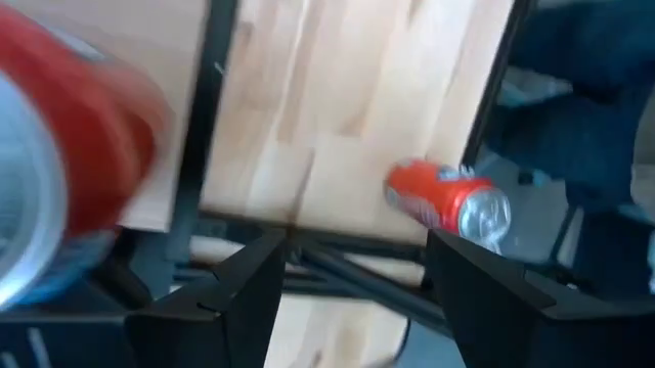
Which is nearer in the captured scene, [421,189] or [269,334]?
[269,334]

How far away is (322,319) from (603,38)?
781 mm

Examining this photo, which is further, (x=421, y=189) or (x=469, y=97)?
(x=469, y=97)

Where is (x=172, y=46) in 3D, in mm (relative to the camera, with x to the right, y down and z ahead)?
(-76, -68, 159)

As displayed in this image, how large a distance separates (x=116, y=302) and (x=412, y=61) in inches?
13.34

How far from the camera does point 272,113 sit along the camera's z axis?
0.327 m

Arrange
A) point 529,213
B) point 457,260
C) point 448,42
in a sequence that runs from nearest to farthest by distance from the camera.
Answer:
point 457,260 < point 448,42 < point 529,213

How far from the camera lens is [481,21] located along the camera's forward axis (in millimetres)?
373

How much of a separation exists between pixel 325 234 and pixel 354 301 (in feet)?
0.346

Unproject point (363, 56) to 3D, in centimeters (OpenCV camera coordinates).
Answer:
(3.5, -13.4, 34.1)

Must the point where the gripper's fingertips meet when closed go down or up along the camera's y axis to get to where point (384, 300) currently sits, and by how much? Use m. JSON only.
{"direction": "down", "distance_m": 0.075}

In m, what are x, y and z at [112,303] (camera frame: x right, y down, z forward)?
(-0.112, 0.060, 0.169)

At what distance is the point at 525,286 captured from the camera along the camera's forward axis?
0.217 ft

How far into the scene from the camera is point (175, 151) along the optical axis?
146 mm

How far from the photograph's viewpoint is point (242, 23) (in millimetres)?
298

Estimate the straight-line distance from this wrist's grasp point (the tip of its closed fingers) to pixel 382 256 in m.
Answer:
0.301

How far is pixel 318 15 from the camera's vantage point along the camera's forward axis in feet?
1.041

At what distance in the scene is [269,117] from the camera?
0.327 meters

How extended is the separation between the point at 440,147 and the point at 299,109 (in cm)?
17.8

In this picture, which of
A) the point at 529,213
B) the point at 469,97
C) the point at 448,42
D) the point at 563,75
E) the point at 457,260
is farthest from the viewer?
the point at 529,213

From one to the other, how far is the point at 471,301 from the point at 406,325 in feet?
1.355

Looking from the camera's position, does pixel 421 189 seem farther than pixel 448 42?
No

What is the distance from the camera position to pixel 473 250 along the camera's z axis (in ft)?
0.279

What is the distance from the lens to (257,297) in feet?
0.249

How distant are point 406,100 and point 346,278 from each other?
20.6 centimetres

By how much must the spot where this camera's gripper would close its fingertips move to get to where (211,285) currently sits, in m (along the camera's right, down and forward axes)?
(-0.034, 0.001, -0.043)

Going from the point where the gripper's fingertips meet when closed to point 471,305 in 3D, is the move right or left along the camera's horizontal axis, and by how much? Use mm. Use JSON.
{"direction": "right", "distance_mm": 24}
